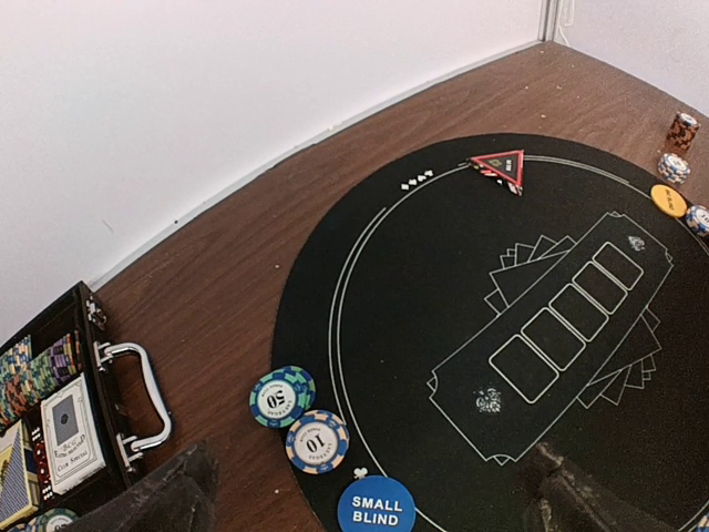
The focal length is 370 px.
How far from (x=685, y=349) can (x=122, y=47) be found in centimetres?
55.6

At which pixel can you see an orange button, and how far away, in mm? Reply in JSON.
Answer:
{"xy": [667, 200], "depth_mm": 317}

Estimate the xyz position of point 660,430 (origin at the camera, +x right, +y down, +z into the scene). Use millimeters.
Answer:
(217, 112, 198)

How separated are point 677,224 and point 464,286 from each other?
0.264m

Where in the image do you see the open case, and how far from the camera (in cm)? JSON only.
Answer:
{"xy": [67, 433], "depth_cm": 22.0}

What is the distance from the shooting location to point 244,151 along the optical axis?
40.9 cm

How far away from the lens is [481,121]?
0.431 metres

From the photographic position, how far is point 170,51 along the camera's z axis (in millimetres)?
280

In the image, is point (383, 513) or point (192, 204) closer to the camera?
point (383, 513)

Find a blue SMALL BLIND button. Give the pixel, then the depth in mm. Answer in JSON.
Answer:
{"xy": [376, 511], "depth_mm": 200}

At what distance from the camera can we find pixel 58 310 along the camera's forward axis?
0.970ft

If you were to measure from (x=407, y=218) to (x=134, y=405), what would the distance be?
0.967 ft

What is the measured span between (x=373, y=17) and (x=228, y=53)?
0.196 metres

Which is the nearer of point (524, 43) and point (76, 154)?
point (76, 154)

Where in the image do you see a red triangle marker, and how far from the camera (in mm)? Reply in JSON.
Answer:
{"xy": [501, 166], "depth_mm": 356}

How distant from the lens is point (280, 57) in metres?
0.361

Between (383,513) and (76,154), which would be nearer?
(383,513)

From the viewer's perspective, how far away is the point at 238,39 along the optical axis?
0.317 m

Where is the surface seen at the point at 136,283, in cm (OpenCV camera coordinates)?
(-23.7, 0.6, 34.0)

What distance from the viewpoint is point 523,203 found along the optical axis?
33.8cm

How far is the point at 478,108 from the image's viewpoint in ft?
1.483
